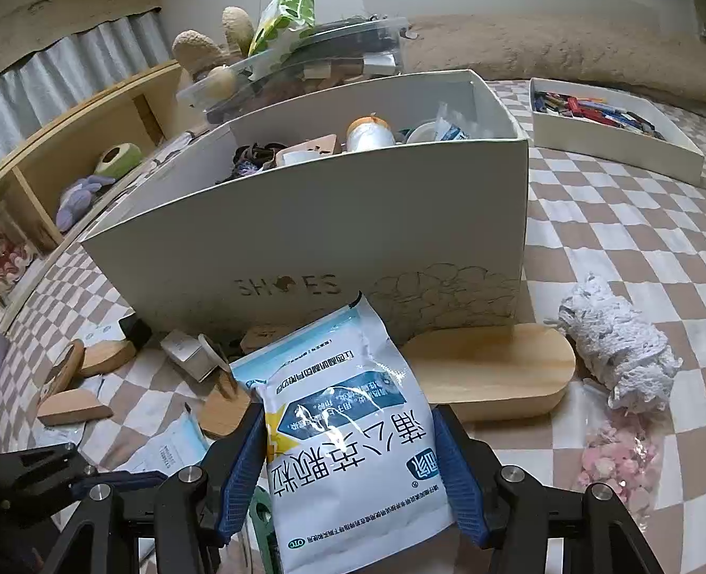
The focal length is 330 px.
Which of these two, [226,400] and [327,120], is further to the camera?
[327,120]

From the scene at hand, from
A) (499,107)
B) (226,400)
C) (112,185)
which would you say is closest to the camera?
(499,107)

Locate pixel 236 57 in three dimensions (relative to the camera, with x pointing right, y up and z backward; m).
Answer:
(-0.178, 0.367, -0.394)

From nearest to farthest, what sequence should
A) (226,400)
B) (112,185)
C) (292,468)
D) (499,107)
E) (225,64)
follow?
(292,468)
(499,107)
(226,400)
(225,64)
(112,185)

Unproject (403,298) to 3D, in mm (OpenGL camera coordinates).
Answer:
(25, -5, -157)

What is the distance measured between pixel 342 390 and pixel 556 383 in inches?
3.83

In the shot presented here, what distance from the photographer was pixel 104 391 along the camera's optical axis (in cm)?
21.6

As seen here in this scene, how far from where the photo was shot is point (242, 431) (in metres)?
0.091

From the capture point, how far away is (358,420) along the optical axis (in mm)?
97

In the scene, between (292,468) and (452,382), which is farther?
(452,382)

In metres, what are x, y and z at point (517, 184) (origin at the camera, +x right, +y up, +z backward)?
(0.059, 0.039, -0.104)

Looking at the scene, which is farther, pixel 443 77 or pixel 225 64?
pixel 225 64

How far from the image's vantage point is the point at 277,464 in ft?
0.299

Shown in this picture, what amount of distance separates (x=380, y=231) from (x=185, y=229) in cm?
10.4

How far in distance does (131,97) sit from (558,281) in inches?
51.61

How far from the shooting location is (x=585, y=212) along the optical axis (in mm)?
236

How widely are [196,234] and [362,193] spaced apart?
0.093 meters

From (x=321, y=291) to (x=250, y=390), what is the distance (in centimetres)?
6.7

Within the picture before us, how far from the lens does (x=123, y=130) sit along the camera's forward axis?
2.848ft

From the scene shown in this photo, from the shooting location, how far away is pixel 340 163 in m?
0.116

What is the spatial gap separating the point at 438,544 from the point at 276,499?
0.072 metres

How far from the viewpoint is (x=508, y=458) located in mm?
120

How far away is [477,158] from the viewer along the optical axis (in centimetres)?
10.2
